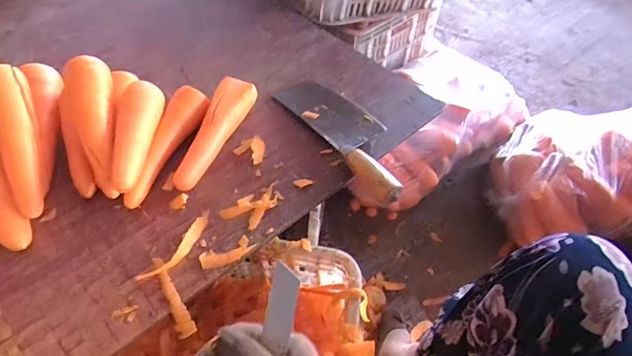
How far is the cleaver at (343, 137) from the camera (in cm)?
59.5
